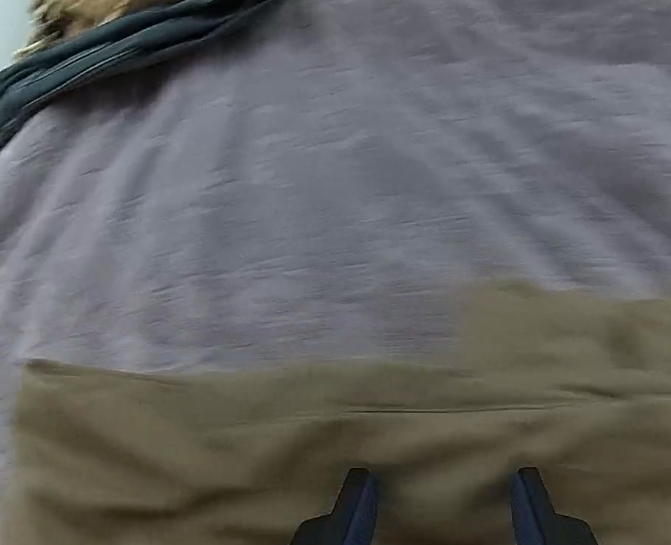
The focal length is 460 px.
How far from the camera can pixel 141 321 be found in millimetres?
247

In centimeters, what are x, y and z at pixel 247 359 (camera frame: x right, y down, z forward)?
(-4.5, 4.2, 22.6)

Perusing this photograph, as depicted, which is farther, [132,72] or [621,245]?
[132,72]

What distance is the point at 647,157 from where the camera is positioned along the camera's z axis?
30.4cm

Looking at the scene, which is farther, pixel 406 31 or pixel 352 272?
pixel 406 31

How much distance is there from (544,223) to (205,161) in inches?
10.24

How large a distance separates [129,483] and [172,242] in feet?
0.550

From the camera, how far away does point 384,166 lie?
1.095ft

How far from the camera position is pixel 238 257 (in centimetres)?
27.5

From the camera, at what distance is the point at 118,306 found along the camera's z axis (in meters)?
0.257

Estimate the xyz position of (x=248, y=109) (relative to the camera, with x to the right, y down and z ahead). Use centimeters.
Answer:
(-8.4, -15.0, 39.6)

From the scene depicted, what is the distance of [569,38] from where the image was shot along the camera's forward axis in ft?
1.511

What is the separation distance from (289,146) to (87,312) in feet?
0.632

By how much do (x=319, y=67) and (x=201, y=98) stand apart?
12.1 centimetres

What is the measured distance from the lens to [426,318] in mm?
237

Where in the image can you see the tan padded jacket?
(586, 450)

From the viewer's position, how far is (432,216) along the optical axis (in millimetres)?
294

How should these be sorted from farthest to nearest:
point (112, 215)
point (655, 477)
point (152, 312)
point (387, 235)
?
point (112, 215) > point (387, 235) > point (152, 312) > point (655, 477)
